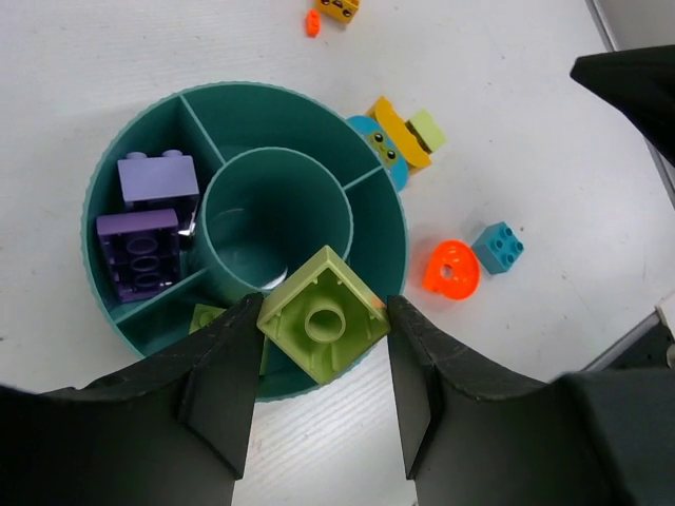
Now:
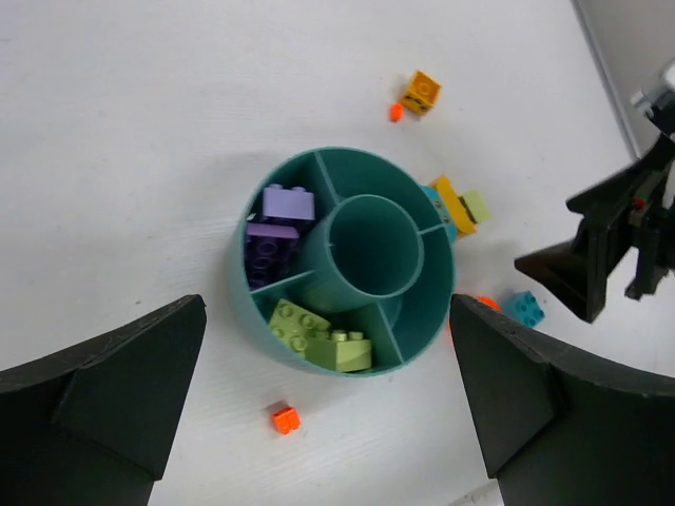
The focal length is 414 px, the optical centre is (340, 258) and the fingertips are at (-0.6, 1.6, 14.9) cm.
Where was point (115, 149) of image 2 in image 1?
out of view
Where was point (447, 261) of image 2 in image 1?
[395, 210]
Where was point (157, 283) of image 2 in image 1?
[24, 307]
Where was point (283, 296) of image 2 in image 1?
[195, 300]
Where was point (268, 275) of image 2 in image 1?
[164, 275]
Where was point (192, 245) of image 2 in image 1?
[63, 247]
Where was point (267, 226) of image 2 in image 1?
[131, 215]
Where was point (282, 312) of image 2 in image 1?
[199, 321]
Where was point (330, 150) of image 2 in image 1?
[202, 90]
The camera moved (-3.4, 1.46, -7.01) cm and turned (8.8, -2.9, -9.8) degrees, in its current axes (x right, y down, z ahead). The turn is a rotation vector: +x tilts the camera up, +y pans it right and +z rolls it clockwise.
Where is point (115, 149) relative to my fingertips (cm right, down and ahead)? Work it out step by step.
In image 1: out of view, so can't triangulate
Depth ≈ 30.8 cm
Right of the camera ≈ -16.9 cm
Down from the camera ≈ -8.3 cm
Offset = (right, down, depth) − fingertips = (-16.9, -8.3, 30.8) − (-0.6, 1.6, 14.9) = (-16.3, -9.9, 15.9) cm
Between the fingers? no
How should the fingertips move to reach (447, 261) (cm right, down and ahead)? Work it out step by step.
In image 1: (395, 210)
Lens distortion: small
With the camera's turn undone = (395, 210) rotated by (-8.8, 2.9, 9.8) degrees = (418, 285)
Shift in x = 418 − 447 = -29 px
Pixels from centre = 418 − 340 = 78 px
Depth = (focal length × move right − pixels from centre × move ahead) / shift = (414 × (-3.4) − 78 × (-7.01)) / (-29) = (-1407.6 − (-546.78)) / (-29) = -860.82 / (-29) = 29.7 cm
Right of the camera = (x − centre x) × depth / focal length = (447 − 340) × 29.7 / 414 = 7.7 cm
Down from the camera = (y − centre y) × depth / focal length = (261 − 258) × 29.7 / 414 = 0.2 cm
Offset = (right, down, depth) − fingertips = (7.7, 0.2, 29.7) − (-0.6, 1.6, 14.9) = (8.3, -1.4, 14.8) cm
Between the fingers? no
